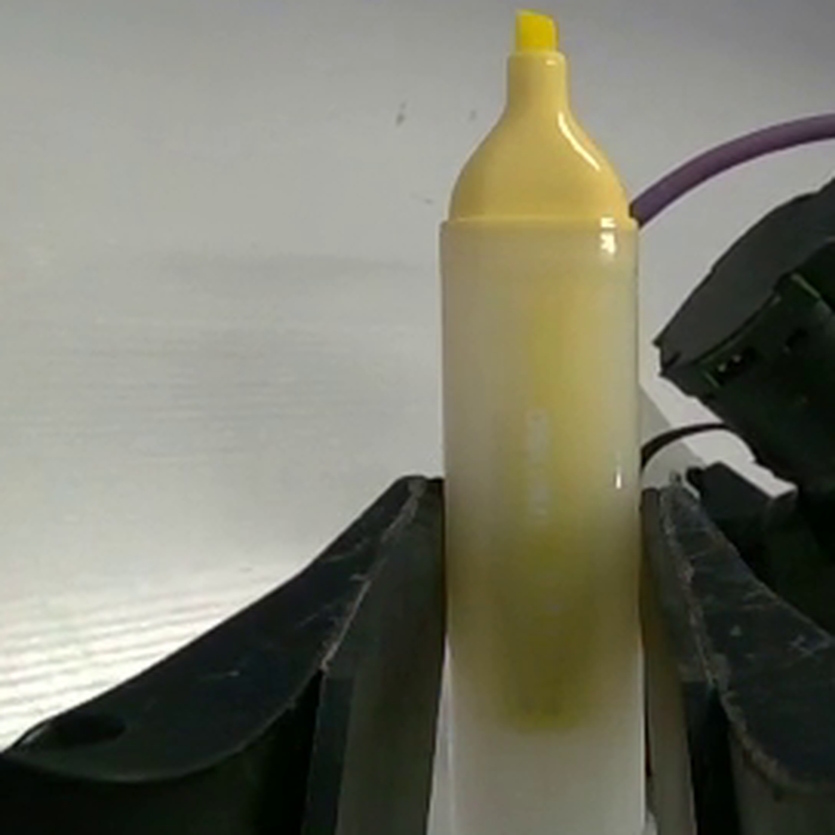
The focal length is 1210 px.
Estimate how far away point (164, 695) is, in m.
0.08
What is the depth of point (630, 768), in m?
0.15
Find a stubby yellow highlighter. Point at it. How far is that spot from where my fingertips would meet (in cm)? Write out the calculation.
Where the fingertips would meet: at (544, 507), depth ≈ 14.9 cm
Stubby yellow highlighter: at (538, 237), depth ≈ 13.5 cm
Ahead = object depth - fingertip depth = 13.5 - 14.9 = -1.4 cm
Right of the fingertips ≈ 0.0 cm
Down from the fingertips ≈ -3.2 cm
Total distance = √(ahead² + right² + down²) = √((-1.4)² + 0.0² + (-3.2)²) = 3.5 cm
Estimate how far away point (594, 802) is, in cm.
14.4
